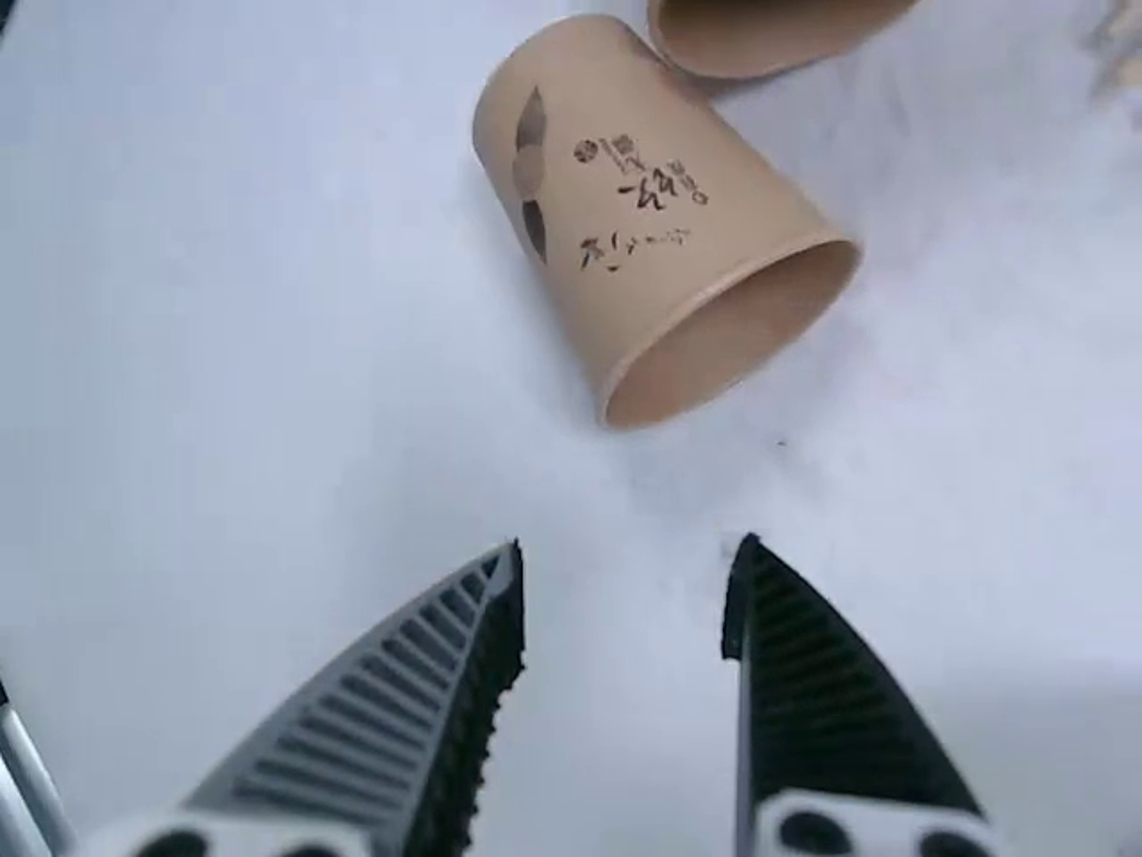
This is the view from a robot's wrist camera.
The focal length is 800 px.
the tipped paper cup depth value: 17 centimeters
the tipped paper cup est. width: 6 centimeters
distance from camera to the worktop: 34 centimeters
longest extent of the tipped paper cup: 10 centimeters
